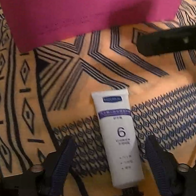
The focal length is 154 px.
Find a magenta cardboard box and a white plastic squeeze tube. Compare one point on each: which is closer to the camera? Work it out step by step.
Magenta cardboard box: pixel (89, 0), depth ≈ 17.3 cm
White plastic squeeze tube: pixel (119, 137), depth ≈ 11.9 cm
Depths: 11.9 < 17.3
Closer: white plastic squeeze tube
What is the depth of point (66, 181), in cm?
11.1
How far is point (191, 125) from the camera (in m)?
0.142
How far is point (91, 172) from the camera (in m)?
0.117
